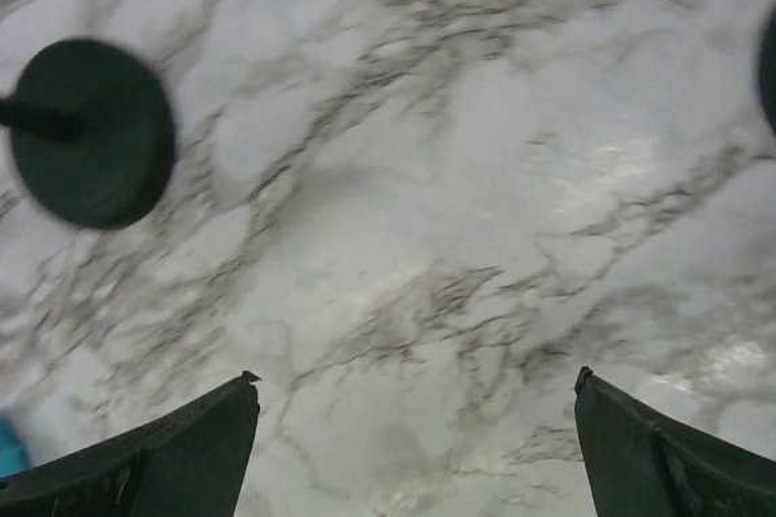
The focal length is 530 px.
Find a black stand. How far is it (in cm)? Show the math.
Pixel: (85, 114)
Opposite edges: (58, 42), (126, 224)
Size in the image = √((126 − 58)² + (224 − 42)²) = 194 px
Real size ≈ 11.0 cm
Depth = focal length × real size / size in the image = 530 × 11.0 / 194 = 30.1 cm
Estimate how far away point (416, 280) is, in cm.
28.3
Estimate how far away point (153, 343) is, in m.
0.32
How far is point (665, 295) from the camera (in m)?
0.26
